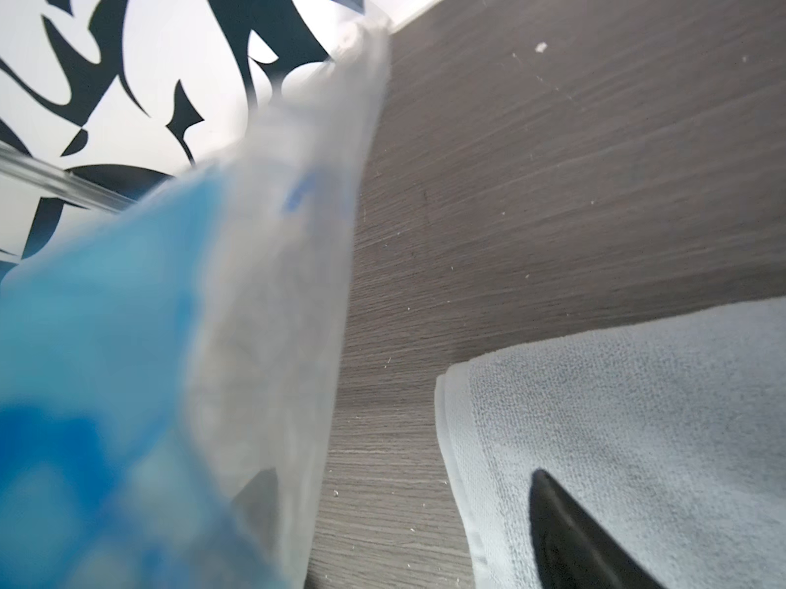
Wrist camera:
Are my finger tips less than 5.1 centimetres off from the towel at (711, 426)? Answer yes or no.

No

